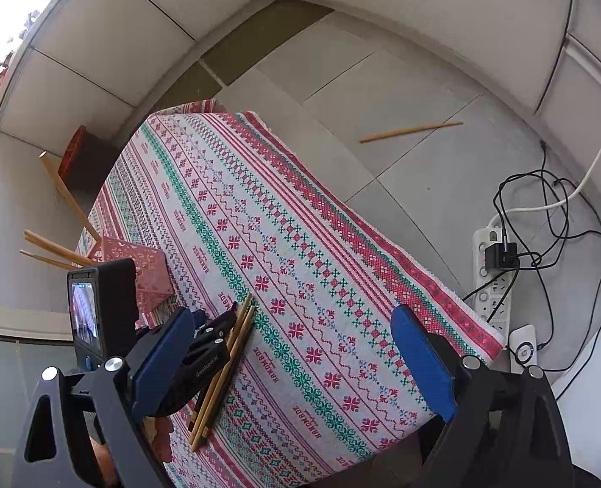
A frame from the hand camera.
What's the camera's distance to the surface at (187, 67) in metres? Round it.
Depth: 0.91 m.
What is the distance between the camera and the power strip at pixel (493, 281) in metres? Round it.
The power strip at pixel (493, 281) sits about 0.35 m away.
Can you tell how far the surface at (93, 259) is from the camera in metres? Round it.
Roughly 0.26 m.
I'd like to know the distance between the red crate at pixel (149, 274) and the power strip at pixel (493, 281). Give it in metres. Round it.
The distance is about 0.52 m.
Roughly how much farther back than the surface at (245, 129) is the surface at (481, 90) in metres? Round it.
The surface at (481, 90) sits 0.10 m further back.
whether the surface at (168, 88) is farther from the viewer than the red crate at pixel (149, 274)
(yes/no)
Yes
